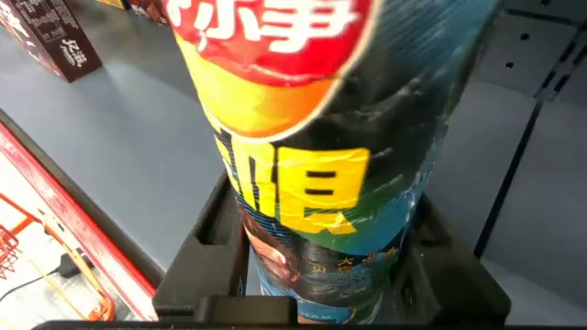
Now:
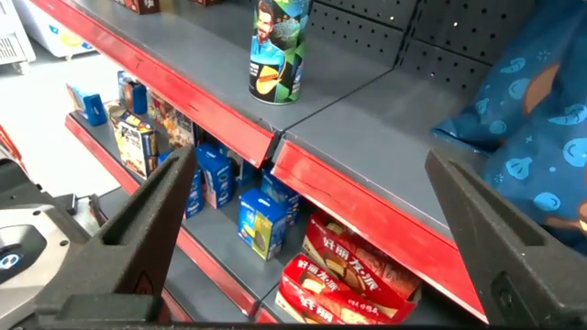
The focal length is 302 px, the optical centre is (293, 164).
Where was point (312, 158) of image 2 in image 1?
out of view
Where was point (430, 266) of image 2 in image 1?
out of view
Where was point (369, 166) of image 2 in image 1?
out of view
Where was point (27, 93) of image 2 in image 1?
hidden
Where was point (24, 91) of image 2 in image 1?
hidden
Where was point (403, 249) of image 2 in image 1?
out of view
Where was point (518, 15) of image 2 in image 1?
out of view
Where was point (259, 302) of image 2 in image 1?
out of view
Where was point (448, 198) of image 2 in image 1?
on the gripper
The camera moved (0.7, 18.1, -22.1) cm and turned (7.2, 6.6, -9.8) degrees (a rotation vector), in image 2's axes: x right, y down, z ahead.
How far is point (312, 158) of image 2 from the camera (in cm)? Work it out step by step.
Match in image 1: out of view, so can't triangulate
Depth ~ 30.9 cm
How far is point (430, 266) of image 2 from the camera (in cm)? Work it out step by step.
Match in image 1: out of view, so can't triangulate
Depth ~ 25.3 cm
